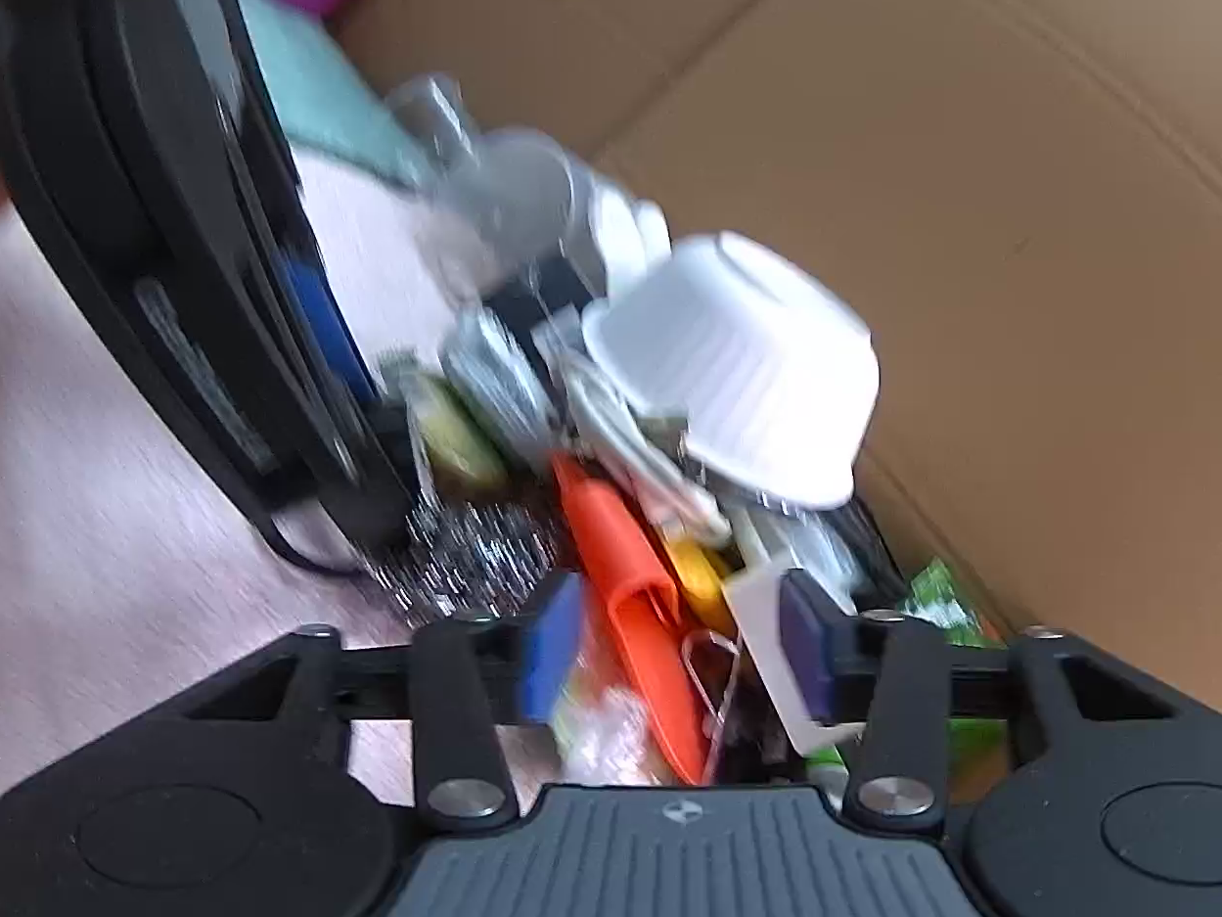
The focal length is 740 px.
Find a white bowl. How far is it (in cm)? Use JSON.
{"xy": [730, 338], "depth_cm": 20.4}
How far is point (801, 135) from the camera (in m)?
0.35
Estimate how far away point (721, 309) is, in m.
0.21
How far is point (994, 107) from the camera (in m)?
0.31
